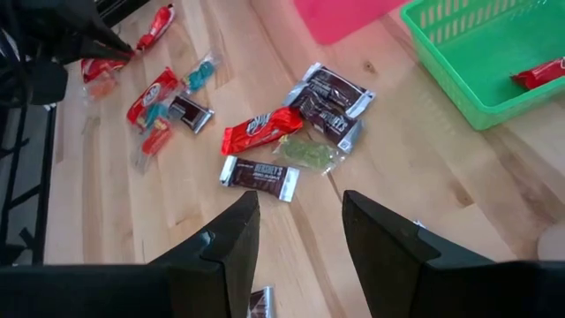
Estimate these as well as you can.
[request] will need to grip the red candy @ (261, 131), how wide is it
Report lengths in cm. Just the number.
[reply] 2.8
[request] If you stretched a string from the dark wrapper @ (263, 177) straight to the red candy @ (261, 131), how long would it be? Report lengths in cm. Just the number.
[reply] 4.5
